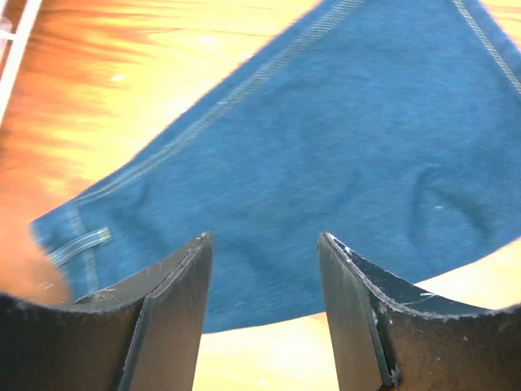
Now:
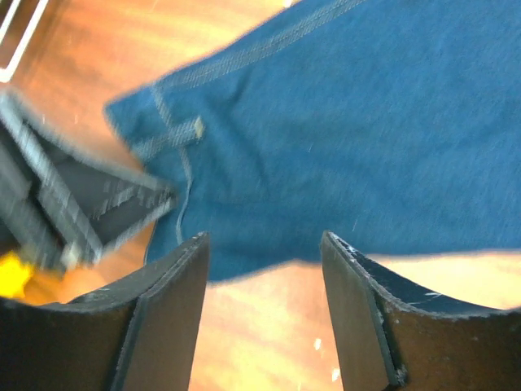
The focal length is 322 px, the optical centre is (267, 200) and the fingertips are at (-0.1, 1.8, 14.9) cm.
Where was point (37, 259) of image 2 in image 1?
out of view
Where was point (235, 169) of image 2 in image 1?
[143, 262]
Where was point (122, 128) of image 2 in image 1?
[41, 238]
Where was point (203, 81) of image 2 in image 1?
[114, 187]
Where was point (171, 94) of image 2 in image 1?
[84, 204]
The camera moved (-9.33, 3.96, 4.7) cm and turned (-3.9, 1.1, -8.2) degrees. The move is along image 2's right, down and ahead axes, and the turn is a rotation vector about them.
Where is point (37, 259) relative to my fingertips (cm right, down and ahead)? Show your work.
Same point in image 1: out of view, so can't triangulate
Estimated depth ≈ 16.4 cm
Right of the camera ≈ -11.9 cm
Down from the camera ≈ 3.0 cm
From the fingertips = (right, down, depth) − fingertips = (-11.9, 3.0, 16.4) − (-0.1, 1.8, 14.9) = (-11.8, 1.2, 1.5) cm
Would closing now pinch that exact spot? no
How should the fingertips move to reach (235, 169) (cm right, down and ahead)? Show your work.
Same point in image 1: (143, 262)
Lens distortion: small
Without the rotation = (143, 262) rotated by (3.9, -1.1, 8.2) degrees = (131, 221)
Disparity in x = 131 − 235 = -104 px
Pixels from centre = 131 − 267 = -136 px
Depth = (focal length × move right − pixels from centre × move ahead) / disparity = (322 × (-9.33) − (-136) × 4.7) / (-104) = (-3004.26 − (-639.2)) / (-104) = -2365.06 / (-104) = 22.7 cm
Right of the camera = (x − centre x) × depth / focal length = (235 − 267) × 22.7 / 322 = -2.3 cm
Down from the camera = (y − centre y) × depth / focal length = (169 − 200) × 22.7 / 322 = -2.2 cm
From the fingertips = (right, down, depth) − fingertips = (-2.3, -2.2, 22.7) − (-0.1, 1.8, 14.9) = (-2.2, -4.0, 7.8) cm
Would closing now pinch that exact spot? no
